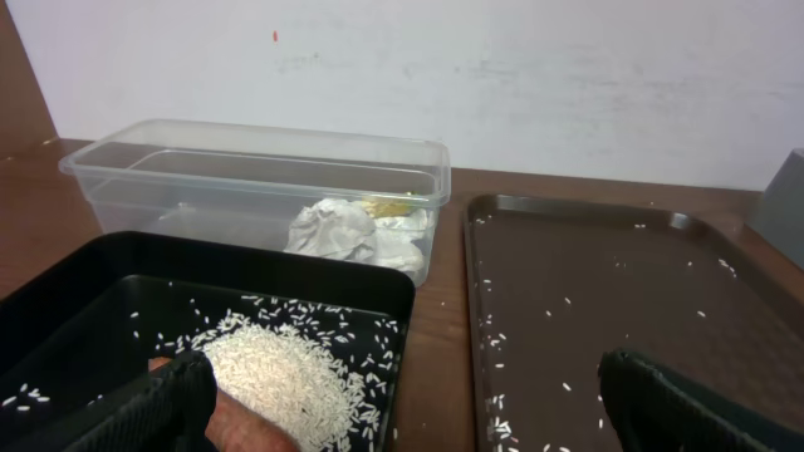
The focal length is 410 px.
sideways move needed to align with the black tray located at (73, 353)?
Approximately 233 mm left.
What is the Euclidean distance from the gripper fingertips to the brown serving tray located at (699, 312)?
approx 380 mm
find the forward offset of the black tray located at (73, 353) from the fingertips along the gripper's axis
145 mm or so.
